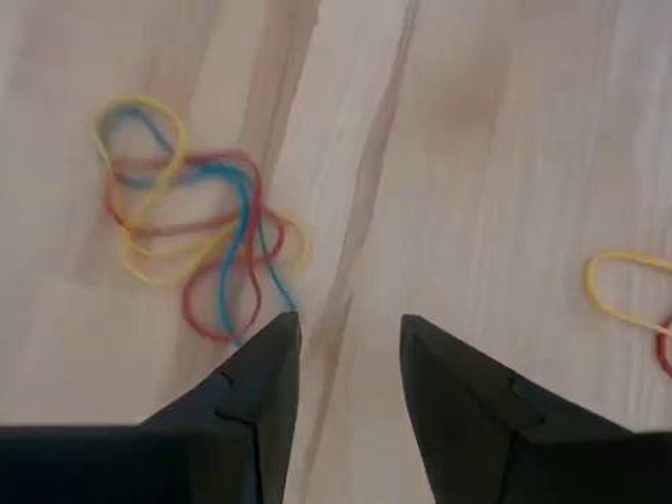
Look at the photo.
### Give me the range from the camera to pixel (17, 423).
18.5 cm

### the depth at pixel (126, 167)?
20.3 cm

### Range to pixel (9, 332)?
19.1 cm

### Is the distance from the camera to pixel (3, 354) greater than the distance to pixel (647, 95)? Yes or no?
No

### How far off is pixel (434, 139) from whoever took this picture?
21.1 cm

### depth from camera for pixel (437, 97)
21.4 cm

